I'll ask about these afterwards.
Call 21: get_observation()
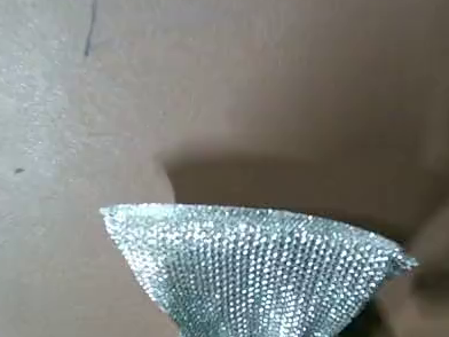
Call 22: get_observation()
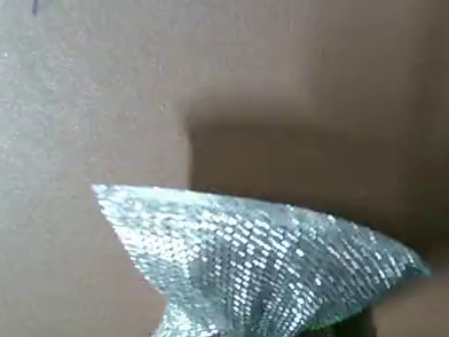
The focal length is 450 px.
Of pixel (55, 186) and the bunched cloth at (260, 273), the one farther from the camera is pixel (55, 186).
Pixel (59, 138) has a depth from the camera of 15 cm.
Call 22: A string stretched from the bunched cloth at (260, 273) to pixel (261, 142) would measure 4 cm.
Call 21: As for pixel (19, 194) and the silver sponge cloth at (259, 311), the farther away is pixel (19, 194).
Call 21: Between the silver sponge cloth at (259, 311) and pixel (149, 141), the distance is 7 cm.
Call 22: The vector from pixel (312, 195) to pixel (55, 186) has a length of 9 cm.
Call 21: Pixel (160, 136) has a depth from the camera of 14 cm.
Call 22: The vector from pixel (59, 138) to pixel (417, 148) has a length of 11 cm.
